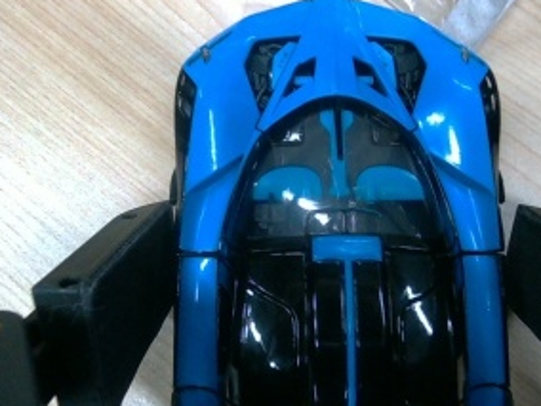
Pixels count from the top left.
Prompt: What's the depth to the surface at 322,145?
Response: 7.6cm

Prompt: The surface at 395,174 is how far from the camera?
Response: 8.1cm

Prompt: what depth is the surface at 469,71 at
Response: 8.3cm

Prompt: depth from camera for the surface at 84,275
Response: 6.2cm

Prompt: depth of the surface at 467,195
Response: 7.9cm

Prompt: distance from camera to the surface at 538,189?
Response: 10.1cm

Prompt: Camera distance of the surface at 490,155?
Response: 8.0cm

